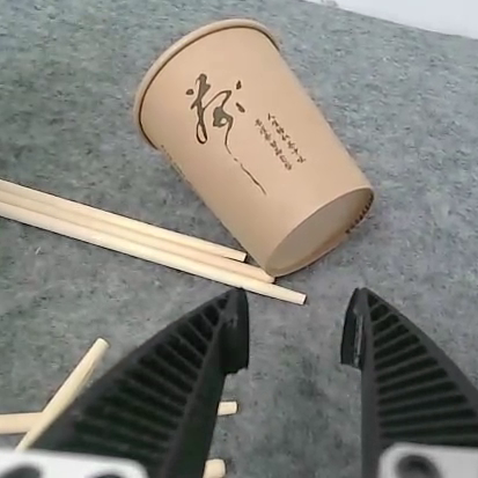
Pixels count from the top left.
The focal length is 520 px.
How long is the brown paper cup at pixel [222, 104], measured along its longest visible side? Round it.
10 cm

